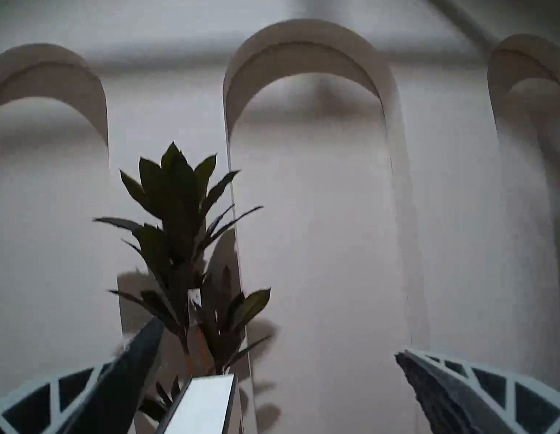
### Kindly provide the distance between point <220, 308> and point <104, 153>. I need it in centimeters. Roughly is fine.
It's about 91 cm.

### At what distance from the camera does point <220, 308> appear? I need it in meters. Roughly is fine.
Around 1.36 m.

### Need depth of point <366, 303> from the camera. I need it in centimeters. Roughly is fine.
166 cm or so.

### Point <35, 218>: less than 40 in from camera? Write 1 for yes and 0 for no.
0

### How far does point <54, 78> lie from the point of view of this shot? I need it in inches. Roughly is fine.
Its depth is about 65 in.

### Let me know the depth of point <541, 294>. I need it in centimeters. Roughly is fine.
That's 176 cm.

